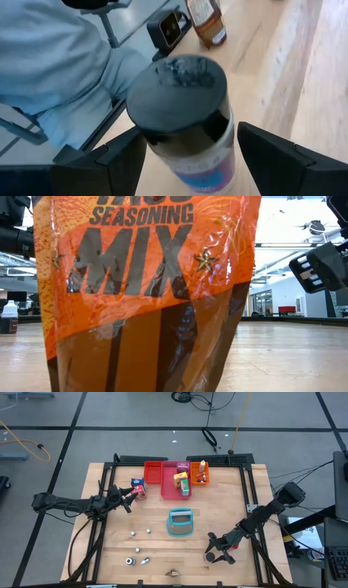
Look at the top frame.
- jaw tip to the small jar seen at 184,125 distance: 49 mm
